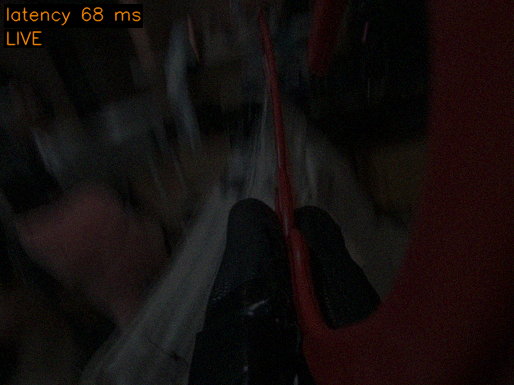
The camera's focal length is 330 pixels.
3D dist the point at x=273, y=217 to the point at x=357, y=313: 30 millimetres
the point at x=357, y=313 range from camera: 61 millimetres
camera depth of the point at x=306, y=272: 65 millimetres
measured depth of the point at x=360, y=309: 61 millimetres
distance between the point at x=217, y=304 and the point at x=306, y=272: 19 millimetres
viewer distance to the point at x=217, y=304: 61 millimetres
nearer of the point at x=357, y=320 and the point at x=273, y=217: the point at x=357, y=320
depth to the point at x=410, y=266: 50 millimetres
